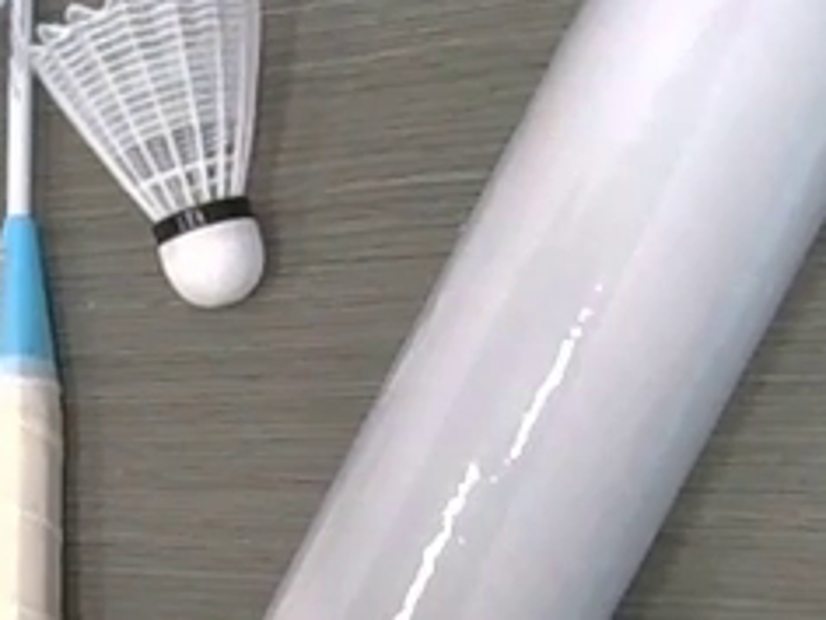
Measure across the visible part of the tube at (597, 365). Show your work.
True span ≈ 6.2 cm
Edge pixels: (443, 283), (712, 427)
Apparent span = √((712 − 443)² + (427 − 283)²) = 305 px
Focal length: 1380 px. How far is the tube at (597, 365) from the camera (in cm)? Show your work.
Depth = focal length × true span / apparent span = 1380 × 6.2 / 305 = 28.1 cm
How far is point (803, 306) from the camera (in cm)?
30.6
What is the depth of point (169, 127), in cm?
34.0
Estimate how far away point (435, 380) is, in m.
0.281
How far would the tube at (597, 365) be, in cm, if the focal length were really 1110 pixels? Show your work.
Depth = focal length × true span / apparent span = 1110 × 6.2 / 305 = 22.6 cm
